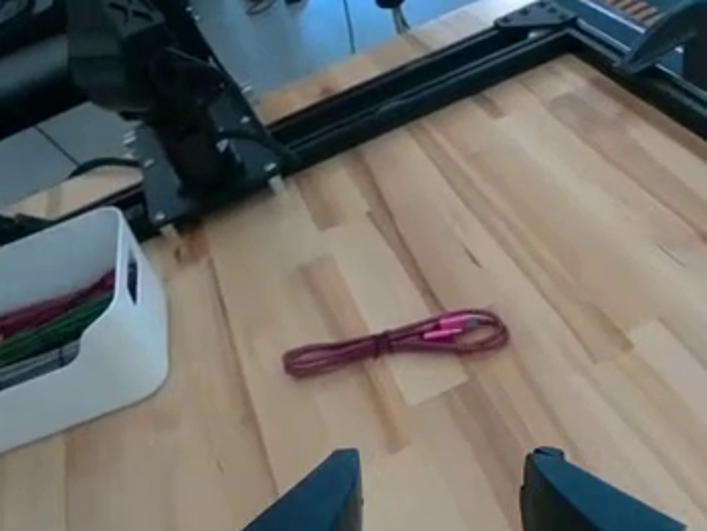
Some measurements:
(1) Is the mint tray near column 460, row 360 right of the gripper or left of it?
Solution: not in view
